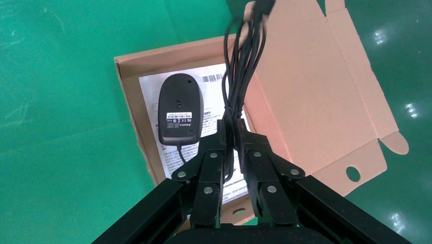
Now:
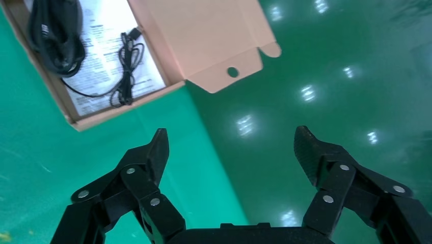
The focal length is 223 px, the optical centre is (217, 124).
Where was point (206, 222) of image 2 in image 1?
out of view
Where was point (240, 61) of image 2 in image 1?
[360, 158]
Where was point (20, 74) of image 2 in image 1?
[129, 173]
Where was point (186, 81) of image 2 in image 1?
hidden
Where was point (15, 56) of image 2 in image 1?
[127, 153]
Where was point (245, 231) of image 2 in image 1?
on the gripper
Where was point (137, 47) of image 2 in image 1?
hidden
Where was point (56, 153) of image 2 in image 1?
out of view
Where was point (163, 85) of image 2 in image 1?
hidden
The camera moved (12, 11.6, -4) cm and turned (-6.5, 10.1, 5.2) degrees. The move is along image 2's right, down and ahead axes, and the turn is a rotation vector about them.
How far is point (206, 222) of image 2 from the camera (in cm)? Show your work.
Match in image 1: out of view, so can't triangulate
Estimated depth ≈ 42.3 cm
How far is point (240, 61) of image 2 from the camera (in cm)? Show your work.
Match in image 1: (360, 158)
Lens distortion: small
With the camera's turn undone = (360, 158) rotated by (6.5, -10.1, -5.2) degrees = (310, 120)
Parallax in x = 310 − 240 = 70 px
Pixels from centre = 310 − 217 = 93 px
Depth = (focal length × move right − pixels from centre × move ahead) / parallax = (223 × 12 − 93 × (-4)) / 70 = (2676 − (-372)) / 70 = 3048 / 70 = 43.5 cm
